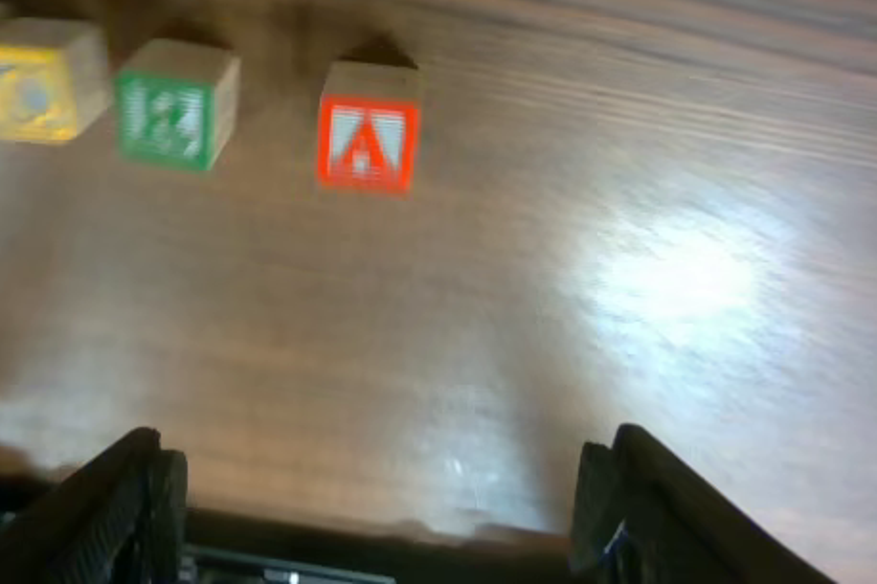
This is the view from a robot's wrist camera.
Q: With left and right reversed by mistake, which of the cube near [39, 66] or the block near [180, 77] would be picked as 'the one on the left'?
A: The block
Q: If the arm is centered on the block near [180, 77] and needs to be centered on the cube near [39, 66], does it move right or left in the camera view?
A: Left
